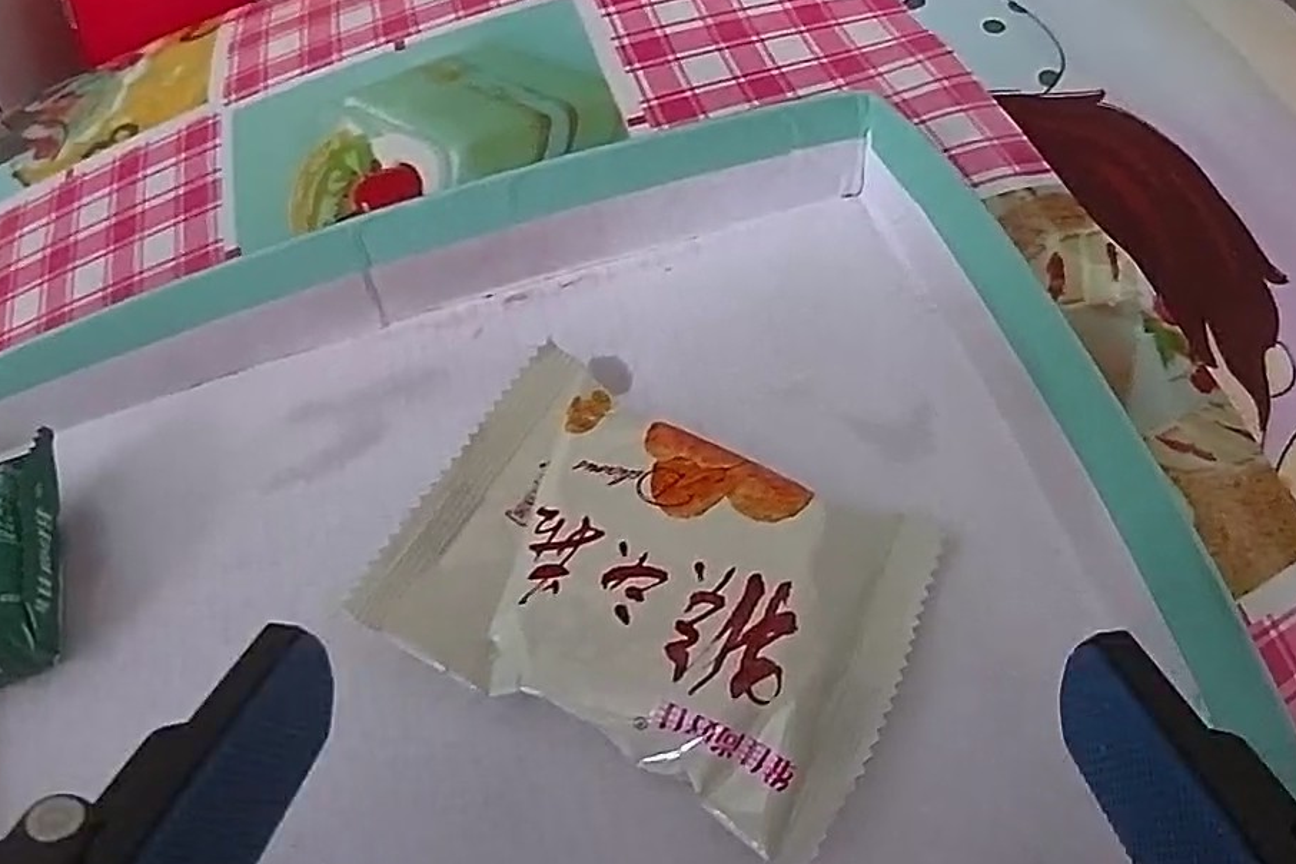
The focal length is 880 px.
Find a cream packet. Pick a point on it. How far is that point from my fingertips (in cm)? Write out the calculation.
Where the fingertips would meet: at (696, 619), depth ≈ 12.9 cm
Cream packet: at (670, 590), depth ≈ 13.7 cm
Forward = object depth − fingertip depth = 13.7 − 12.9 = 0.8 cm
Right of the fingertips ≈ -0.4 cm
Down from the fingertips ≈ -0.3 cm
Straight-line distance = √(forward² + right² + down²) = √(0.8² + (-0.4)² + (-0.3)²) = 0.9 cm
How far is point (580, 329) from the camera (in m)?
0.195
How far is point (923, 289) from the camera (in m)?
0.192
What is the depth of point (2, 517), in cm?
14.9
